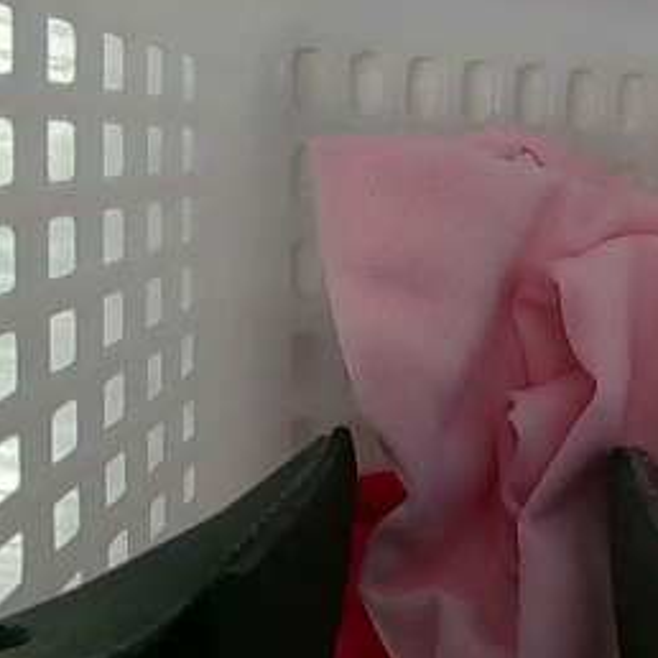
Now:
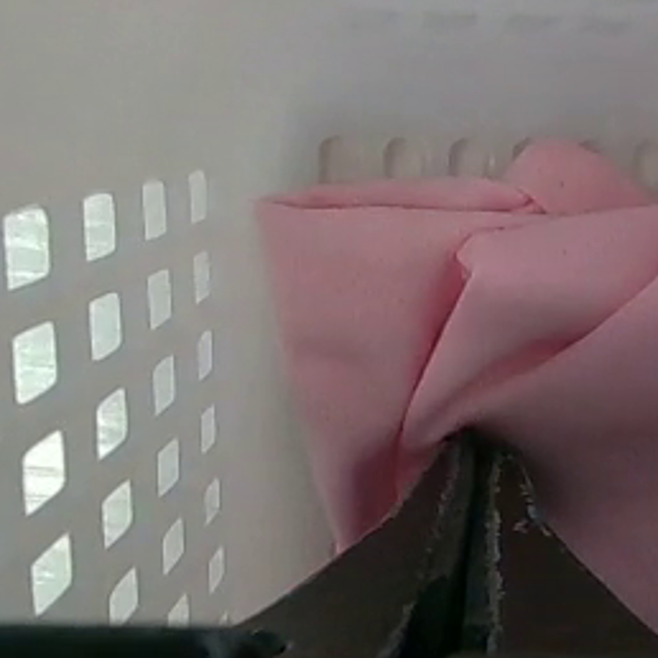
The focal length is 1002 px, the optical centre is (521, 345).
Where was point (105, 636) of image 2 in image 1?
on the gripper
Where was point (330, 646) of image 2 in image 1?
on the gripper
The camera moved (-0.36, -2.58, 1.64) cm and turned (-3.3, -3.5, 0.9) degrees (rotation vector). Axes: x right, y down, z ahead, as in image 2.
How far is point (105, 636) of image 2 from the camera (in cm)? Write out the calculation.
In image 1: it moves with the camera, so can't triangulate
Depth by eye ~ 3.5 cm
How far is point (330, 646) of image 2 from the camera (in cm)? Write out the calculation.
In image 1: it moves with the camera, so can't triangulate
Depth by eye ~ 7.5 cm
